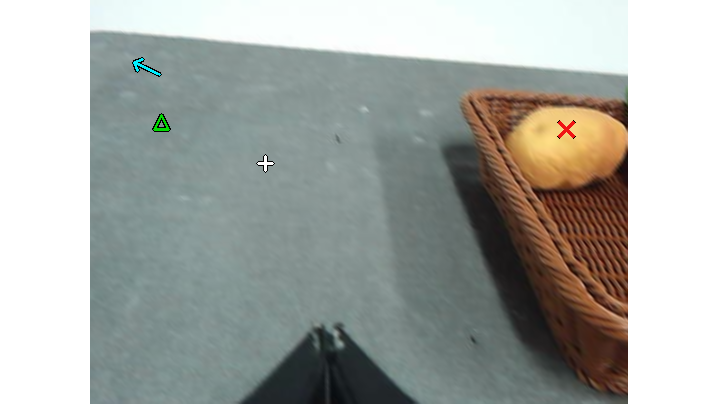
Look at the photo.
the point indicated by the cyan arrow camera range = 24 inches
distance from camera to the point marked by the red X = 16 inches
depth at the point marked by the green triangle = 19 inches
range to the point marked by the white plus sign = 17 inches
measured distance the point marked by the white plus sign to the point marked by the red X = 9 inches
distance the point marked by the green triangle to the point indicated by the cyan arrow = 7 inches
